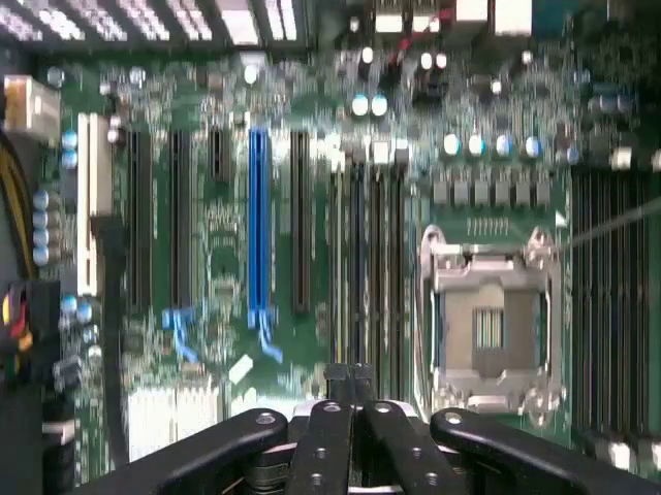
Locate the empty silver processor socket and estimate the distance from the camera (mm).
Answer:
(490,320), 207 mm

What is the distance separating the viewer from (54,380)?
20.1 cm

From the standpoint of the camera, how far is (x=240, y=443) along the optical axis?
0.089 metres

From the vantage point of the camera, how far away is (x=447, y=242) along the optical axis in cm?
20.9

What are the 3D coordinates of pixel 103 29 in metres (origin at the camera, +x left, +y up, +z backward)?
(0.106, 0.105, -0.188)

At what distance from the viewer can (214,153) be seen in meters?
0.201

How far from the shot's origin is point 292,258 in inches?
8.10

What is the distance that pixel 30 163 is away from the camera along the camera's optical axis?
20.2 cm

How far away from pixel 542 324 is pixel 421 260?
7.1cm

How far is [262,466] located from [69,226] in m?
0.178

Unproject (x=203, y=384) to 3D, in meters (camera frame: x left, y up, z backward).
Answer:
(0.065, -0.068, -0.208)

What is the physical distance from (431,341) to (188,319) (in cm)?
12.3

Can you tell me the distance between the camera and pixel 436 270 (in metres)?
0.206

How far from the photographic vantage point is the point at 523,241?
210mm
